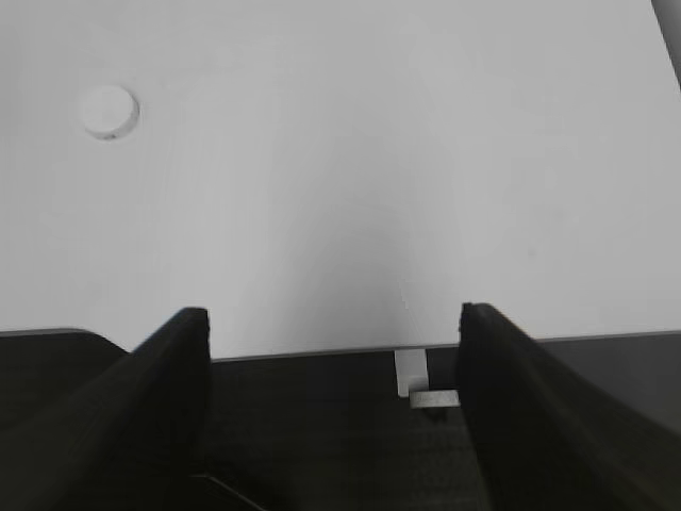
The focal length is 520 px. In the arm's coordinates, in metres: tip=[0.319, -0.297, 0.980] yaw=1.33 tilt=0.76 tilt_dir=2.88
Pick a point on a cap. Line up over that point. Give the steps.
Cap: at (110, 112)
Going straight down, the gripper lands at: (320, 408)
Gap right in the picture: about -0.146 m
Gap up in the picture: about 0.183 m
Picture right, in the arm's axes = (cos(yaw), sin(yaw)) = (cos(1.33), sin(1.33)) = (0.238, 0.971)
Picture up, in the arm's axes = (-sin(yaw), cos(yaw)) = (-0.971, 0.238)
Move = gap right * picture right + gap up * picture up = -0.146 * (0.238, 0.971) + 0.183 * (-0.971, 0.238) = (-0.212, -0.098) m
Target = tip + move = (0.319, -0.297) + (-0.212, -0.098) = (0.107, -0.395) m
Length of the move = sqrt((-0.212)^2 + (-0.098)^2) = 0.234 m
Lined up before moving (within 0.02 m)? 0.234 >= 0.02, so no
